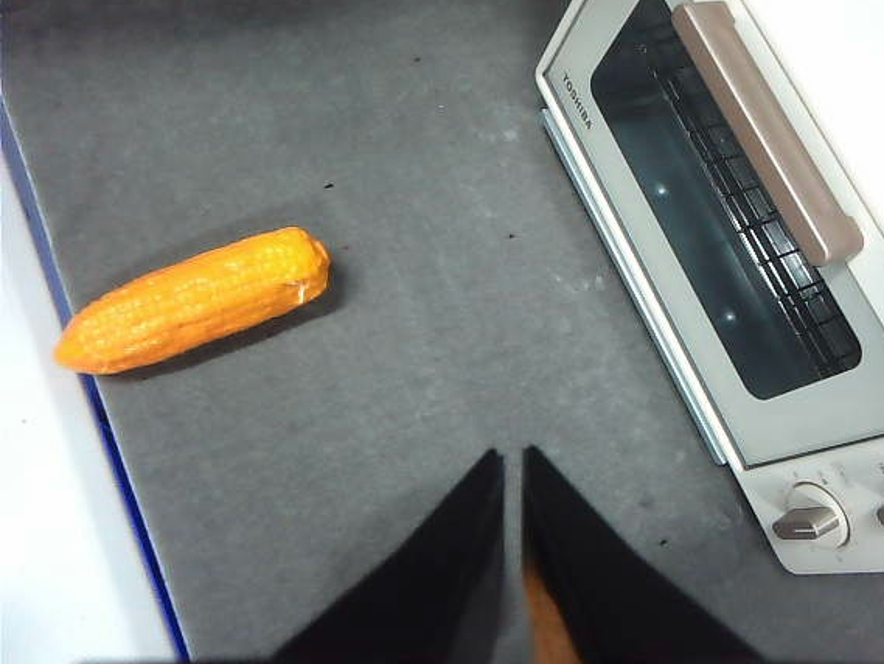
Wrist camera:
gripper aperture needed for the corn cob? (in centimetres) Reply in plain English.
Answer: 4.4 cm or so.
